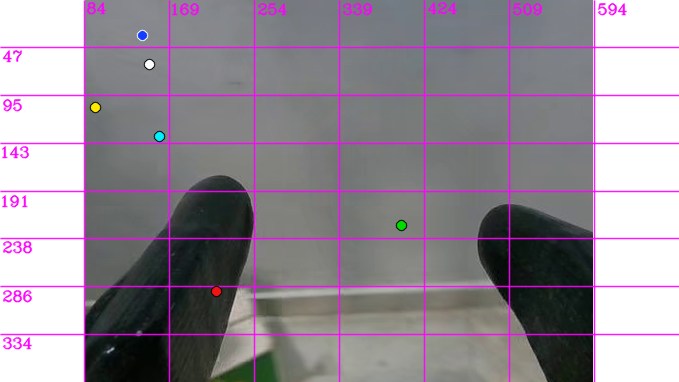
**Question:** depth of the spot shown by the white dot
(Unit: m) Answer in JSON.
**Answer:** {"result_m": 0.753}

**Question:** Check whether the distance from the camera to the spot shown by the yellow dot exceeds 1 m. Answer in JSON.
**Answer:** {"result": false}

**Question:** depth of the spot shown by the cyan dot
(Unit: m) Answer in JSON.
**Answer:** {"result_m": 0.795}

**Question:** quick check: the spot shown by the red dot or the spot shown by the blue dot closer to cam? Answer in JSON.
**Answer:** {"result": "spot shown by the red dot"}

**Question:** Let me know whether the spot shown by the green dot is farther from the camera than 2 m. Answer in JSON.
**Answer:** {"result": false}

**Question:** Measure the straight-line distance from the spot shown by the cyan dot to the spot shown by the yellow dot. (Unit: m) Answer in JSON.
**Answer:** {"result_m": 0.133}

